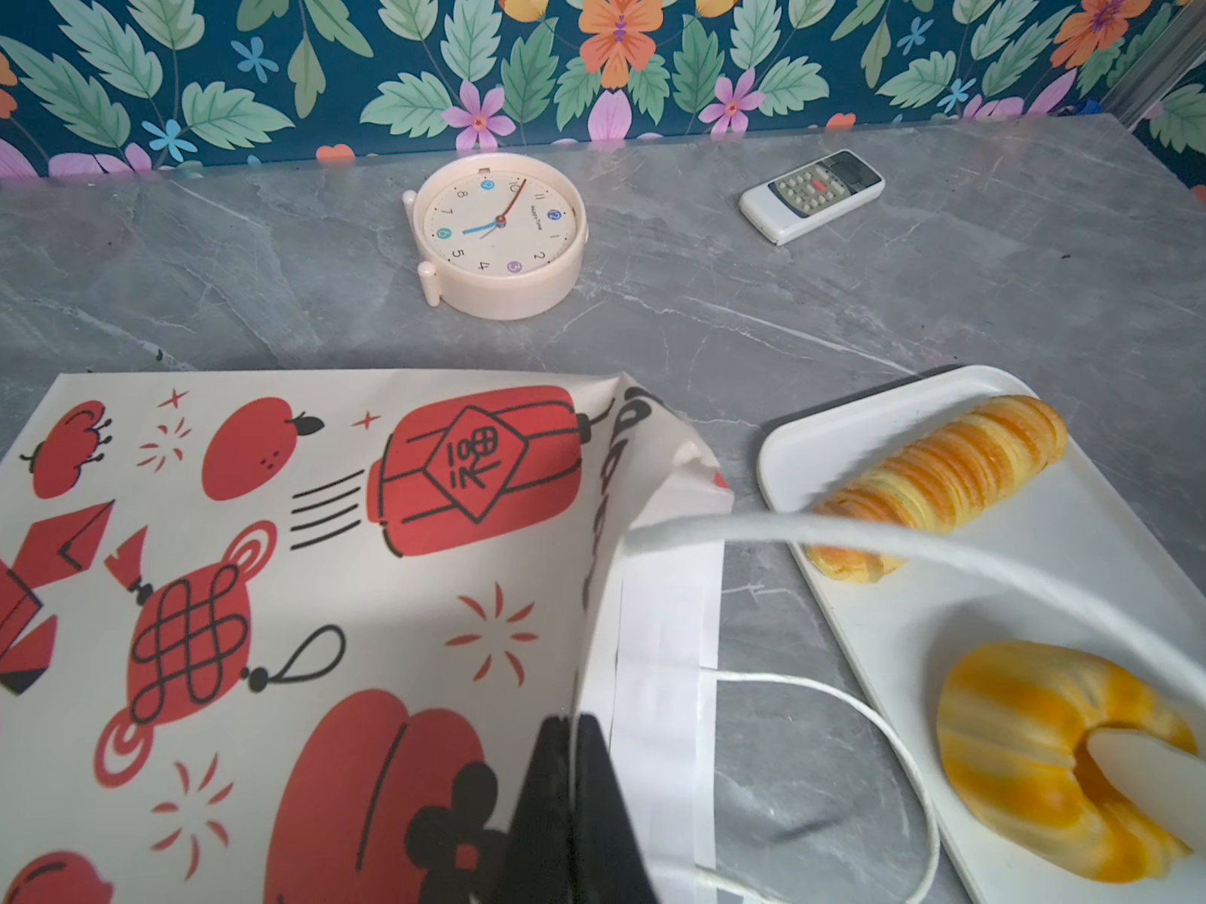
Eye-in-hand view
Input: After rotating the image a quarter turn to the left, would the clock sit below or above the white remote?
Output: below
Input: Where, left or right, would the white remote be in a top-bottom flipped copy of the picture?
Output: right
